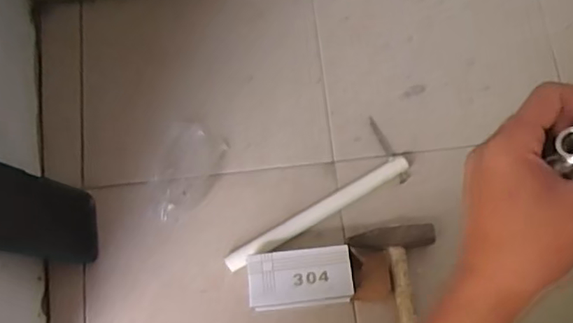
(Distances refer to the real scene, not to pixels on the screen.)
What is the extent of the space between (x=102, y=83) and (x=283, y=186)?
251 millimetres

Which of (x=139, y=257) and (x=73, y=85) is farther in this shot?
(x=73, y=85)

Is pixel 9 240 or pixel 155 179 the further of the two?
pixel 155 179

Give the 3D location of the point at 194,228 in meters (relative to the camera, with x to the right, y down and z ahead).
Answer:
(-0.103, 0.076, 0.621)

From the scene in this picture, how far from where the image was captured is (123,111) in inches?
26.34

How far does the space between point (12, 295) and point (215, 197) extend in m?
0.226

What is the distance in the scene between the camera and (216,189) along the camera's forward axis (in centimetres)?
63.8

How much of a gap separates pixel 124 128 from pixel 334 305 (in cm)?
32.2

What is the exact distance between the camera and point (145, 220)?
2.029 ft

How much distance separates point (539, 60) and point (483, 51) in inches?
2.83

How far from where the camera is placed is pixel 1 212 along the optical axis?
53.6 cm

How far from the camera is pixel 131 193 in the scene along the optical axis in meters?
0.636

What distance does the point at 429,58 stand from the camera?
0.704 meters

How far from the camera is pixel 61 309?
612 mm

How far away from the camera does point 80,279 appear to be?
0.624 meters

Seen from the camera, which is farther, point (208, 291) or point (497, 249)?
point (208, 291)

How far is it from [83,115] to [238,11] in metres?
0.234

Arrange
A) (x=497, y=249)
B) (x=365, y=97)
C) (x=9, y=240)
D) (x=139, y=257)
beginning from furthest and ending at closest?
(x=365, y=97) > (x=139, y=257) > (x=9, y=240) > (x=497, y=249)

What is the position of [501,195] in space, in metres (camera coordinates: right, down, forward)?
(0.120, 0.019, 0.298)

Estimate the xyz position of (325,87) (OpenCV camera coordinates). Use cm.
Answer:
(5.0, -9.2, 69.3)

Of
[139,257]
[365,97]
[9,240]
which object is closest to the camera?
[9,240]

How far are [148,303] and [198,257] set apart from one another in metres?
0.073

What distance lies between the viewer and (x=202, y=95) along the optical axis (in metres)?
0.684
